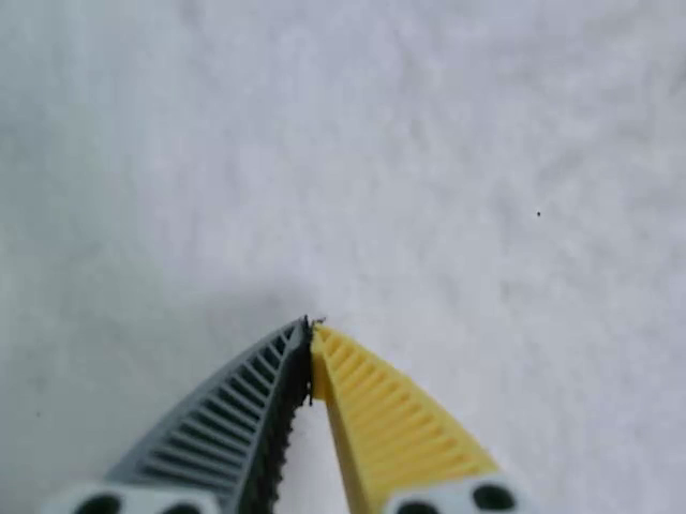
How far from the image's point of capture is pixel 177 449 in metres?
0.084

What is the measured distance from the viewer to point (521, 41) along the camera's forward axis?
14.6 centimetres

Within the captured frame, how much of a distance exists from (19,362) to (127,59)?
9.5 centimetres

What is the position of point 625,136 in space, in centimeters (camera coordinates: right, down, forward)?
(8.2, -3.5, 14.2)

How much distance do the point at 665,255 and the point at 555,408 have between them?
0.176 feet

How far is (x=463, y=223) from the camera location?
140 mm

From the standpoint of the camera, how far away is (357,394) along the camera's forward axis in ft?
0.326

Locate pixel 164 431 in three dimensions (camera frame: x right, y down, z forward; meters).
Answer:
(-0.032, 0.031, 0.086)

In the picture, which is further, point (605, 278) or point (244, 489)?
point (605, 278)

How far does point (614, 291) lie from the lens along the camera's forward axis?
0.137m

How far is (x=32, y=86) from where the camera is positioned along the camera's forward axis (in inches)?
5.84

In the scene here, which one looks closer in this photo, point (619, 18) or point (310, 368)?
point (310, 368)

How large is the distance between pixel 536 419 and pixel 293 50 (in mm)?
128

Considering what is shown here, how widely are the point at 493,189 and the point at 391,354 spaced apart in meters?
0.056

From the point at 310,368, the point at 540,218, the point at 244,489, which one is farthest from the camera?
the point at 540,218

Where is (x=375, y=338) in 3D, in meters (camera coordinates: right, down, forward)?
(0.009, 0.023, 0.137)

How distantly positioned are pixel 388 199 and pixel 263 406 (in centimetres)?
7.1

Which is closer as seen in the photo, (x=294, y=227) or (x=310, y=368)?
(x=310, y=368)

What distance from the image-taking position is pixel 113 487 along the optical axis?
0.073 meters

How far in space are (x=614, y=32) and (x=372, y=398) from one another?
131mm

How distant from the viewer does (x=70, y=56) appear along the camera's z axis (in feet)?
0.489

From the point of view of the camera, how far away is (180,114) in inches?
5.75

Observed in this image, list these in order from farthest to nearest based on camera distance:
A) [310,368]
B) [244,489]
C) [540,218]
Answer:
[540,218] → [310,368] → [244,489]
